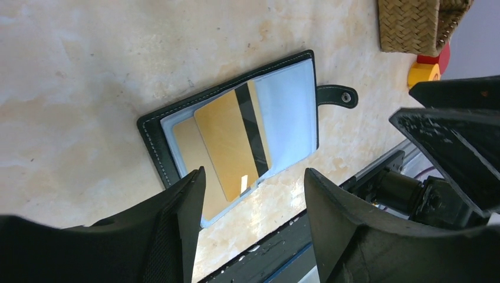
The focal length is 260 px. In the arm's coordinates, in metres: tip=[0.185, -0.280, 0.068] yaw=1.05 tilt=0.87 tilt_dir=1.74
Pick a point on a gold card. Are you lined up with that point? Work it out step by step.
Gold card: at (228, 118)
Where the gripper would land if lowered straight down: (210, 151)
Offset right in the picture ≈ 0.016 m
Offset up in the picture ≈ 0.022 m
Picture right, in the arm's axes = (cos(yaw), sin(yaw)) = (cos(1.05), sin(1.05)) = (0.498, 0.867)
Picture up, in the arm's axes = (-sin(yaw), cos(yaw)) = (-0.867, 0.498)
Move = offset right · picture right + offset up · picture up = 0.016 · (0.498, 0.867) + 0.022 · (-0.867, 0.498) = (-0.011, 0.025) m
Target = tip + move = (0.185, -0.280) + (-0.011, 0.025) = (0.174, -0.255) m
Length of the move = √((-0.011)² + 0.025²) = 0.027 m
Lined up (within 0.02 m)? 0.027 ≥ 0.02, so no
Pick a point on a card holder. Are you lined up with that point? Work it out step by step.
Card holder: at (289, 94)
Where the gripper would land if lowered straight down: (210, 151)
Offset right in the picture ≈ 0.080 m
Offset up in the picture ≈ 0.032 m
Picture right, in the arm's axes = (cos(yaw), sin(yaw)) = (cos(1.05), sin(1.05)) = (0.498, 0.867)
Picture up, in the arm's axes = (-sin(yaw), cos(yaw)) = (-0.867, 0.498)
Move = offset right · picture right + offset up · picture up = 0.080 · (0.498, 0.867) + 0.032 · (-0.867, 0.498) = (0.012, 0.085) m
Target = tip + move = (0.185, -0.280) + (0.012, 0.085) = (0.197, -0.195) m
Length of the move = √(0.012² + 0.085²) = 0.086 m
Lined up (within 0.02 m)? 0.086 ≥ 0.02, so no
